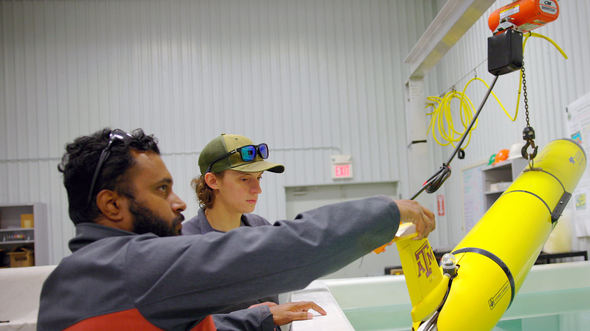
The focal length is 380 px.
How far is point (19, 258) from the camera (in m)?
5.176
